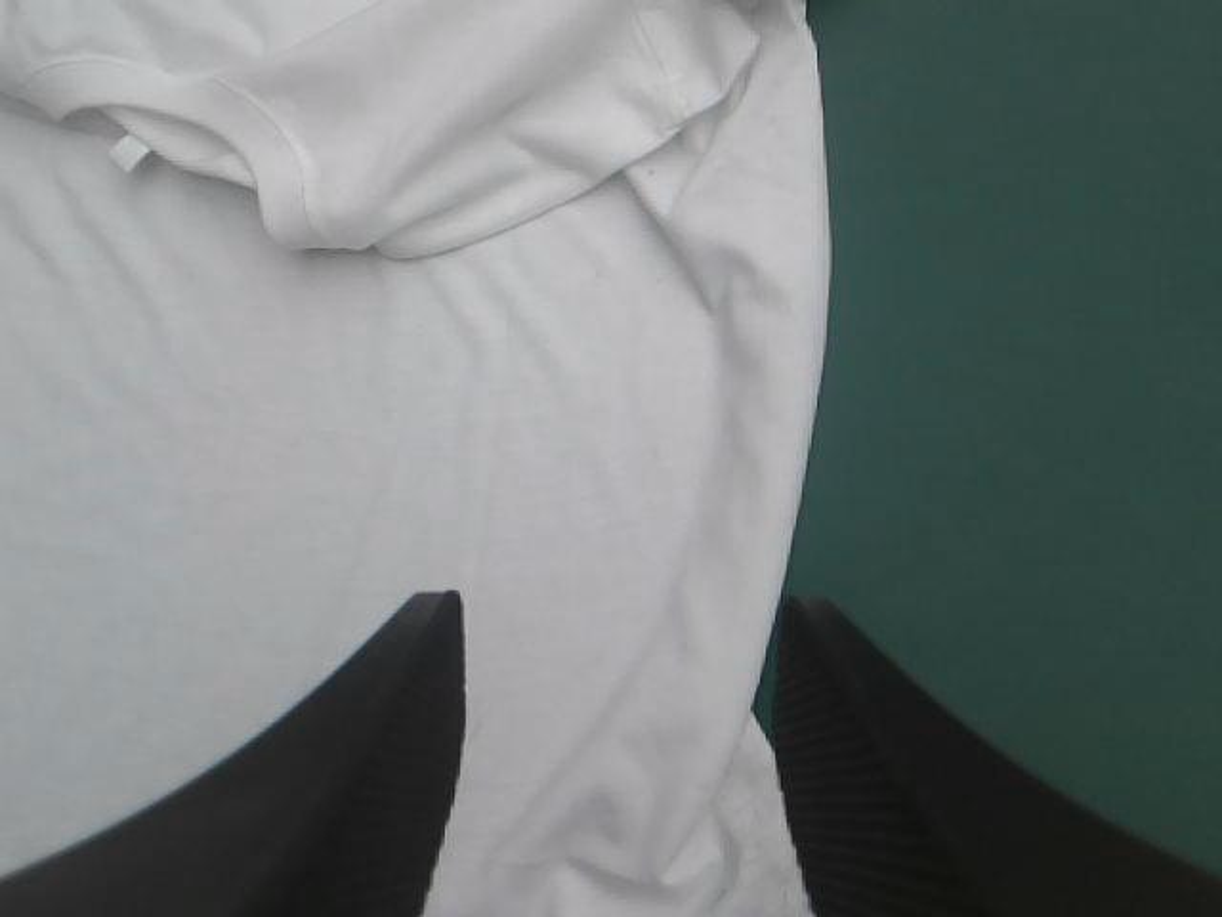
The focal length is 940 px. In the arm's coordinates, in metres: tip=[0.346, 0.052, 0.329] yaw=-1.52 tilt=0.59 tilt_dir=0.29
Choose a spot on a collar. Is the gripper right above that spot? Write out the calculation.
Collar: pixel (266, 174)
Where the gripper would land: (704, 636)
Error right in the picture ≈ -0.173 m
Error up in the picture ≈ 0.177 m
Picture right, in the arm's axes = (cos(yaw), sin(yaw)) = (cos(-1.52), sin(-1.52)) = (0.051, -0.999)
Picture up, in the arm's axes = (-sin(yaw), cos(yaw)) = (0.999, 0.051)
Move = error right * picture right + error up * picture up = -0.173 * (0.051, -0.999) + 0.177 * (0.999, 0.051) = (0.168, 0.182) m
Goal = tip + move = (0.346, 0.052) + (0.168, 0.182) = (0.514, 0.234) m
Distance to move = sqrt(0.168^2 + 0.182^2) = 0.248 m
Lined up (within 0.02 m)? 0.248 >= 0.02, so no
